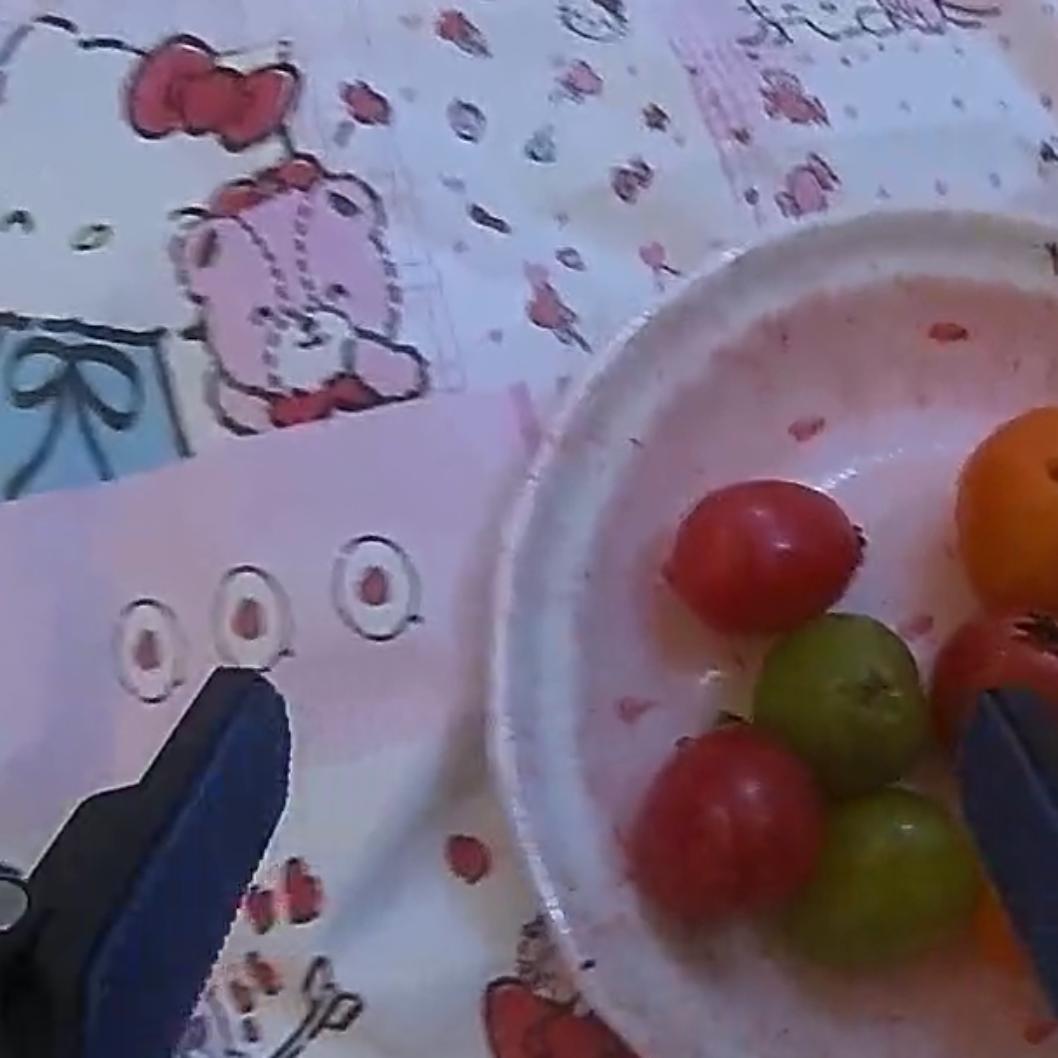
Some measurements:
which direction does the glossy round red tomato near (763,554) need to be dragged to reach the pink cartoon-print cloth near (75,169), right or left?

left

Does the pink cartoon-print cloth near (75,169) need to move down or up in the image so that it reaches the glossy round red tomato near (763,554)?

down

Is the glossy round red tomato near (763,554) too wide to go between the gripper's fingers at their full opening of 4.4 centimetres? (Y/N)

N

